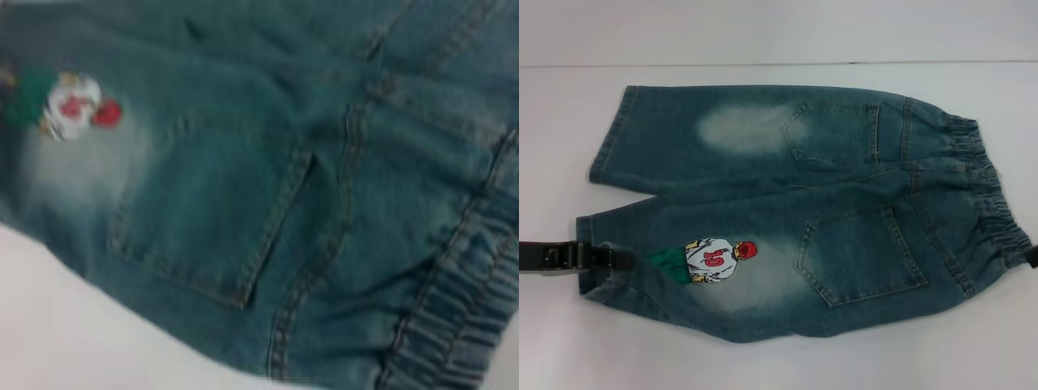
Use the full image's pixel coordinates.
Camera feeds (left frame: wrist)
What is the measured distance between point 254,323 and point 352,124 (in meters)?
0.137

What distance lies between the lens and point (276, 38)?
1.193 feet

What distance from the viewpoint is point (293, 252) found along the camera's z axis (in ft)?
0.995

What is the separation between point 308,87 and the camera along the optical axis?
33.2 centimetres

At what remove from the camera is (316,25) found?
0.354m

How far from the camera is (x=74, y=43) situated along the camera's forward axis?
47.0cm

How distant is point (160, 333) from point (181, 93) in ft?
0.595

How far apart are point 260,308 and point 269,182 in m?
0.082

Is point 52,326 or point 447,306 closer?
point 447,306

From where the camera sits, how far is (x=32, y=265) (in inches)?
15.46

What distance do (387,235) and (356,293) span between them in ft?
0.122

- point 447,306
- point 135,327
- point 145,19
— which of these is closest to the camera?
point 447,306

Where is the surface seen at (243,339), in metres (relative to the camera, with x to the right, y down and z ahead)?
(-0.013, 0.087, 0.298)

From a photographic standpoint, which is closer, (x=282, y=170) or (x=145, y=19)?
(x=282, y=170)

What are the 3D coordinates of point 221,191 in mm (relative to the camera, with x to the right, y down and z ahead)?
(-31, -3, 341)

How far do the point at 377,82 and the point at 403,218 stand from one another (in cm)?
9.0

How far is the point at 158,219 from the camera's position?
35.5 centimetres

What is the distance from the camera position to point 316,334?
0.915 feet

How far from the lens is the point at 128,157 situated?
0.390 metres

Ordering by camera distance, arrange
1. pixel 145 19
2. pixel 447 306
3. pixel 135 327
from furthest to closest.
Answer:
1. pixel 145 19
2. pixel 135 327
3. pixel 447 306

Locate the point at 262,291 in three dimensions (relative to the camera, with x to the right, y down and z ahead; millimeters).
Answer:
(-2, 59, 303)

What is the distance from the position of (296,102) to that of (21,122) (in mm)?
277
